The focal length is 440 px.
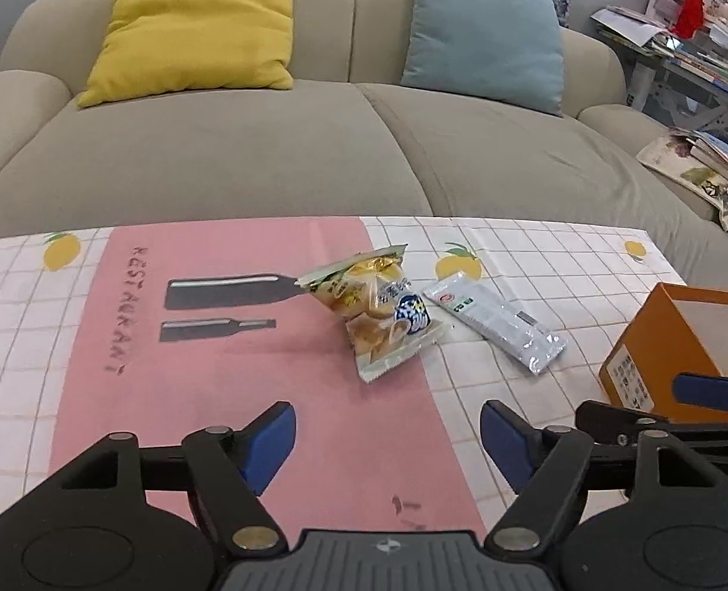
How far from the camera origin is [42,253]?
403mm

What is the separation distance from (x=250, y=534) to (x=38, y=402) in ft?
1.068

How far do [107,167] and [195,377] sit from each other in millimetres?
416

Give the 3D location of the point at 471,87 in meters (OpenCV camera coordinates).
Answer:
(0.268, -0.532, 1.017)

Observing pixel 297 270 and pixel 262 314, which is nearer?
pixel 262 314

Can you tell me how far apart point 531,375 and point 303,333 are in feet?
0.674

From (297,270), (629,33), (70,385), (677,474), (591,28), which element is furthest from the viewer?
(591,28)

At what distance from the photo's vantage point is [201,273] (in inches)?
16.38

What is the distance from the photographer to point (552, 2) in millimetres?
1036

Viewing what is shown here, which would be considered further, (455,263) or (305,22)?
(305,22)

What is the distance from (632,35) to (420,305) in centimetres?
147.7

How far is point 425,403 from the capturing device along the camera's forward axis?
1.104 ft

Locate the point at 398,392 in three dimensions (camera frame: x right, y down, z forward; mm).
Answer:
(26, 76, 342)

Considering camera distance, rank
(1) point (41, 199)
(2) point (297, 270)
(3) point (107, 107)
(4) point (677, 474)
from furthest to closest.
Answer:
(3) point (107, 107)
(1) point (41, 199)
(2) point (297, 270)
(4) point (677, 474)

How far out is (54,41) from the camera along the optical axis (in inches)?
31.51

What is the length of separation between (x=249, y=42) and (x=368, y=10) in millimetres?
409

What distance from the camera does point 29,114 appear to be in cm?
68.7

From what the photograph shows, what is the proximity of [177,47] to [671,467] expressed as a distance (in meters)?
0.974

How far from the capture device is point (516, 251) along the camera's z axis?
0.528m

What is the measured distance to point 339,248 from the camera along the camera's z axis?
477mm

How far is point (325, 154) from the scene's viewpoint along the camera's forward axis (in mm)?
642

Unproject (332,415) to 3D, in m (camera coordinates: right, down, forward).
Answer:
(-0.024, 0.088, 0.318)

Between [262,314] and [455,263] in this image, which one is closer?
[262,314]
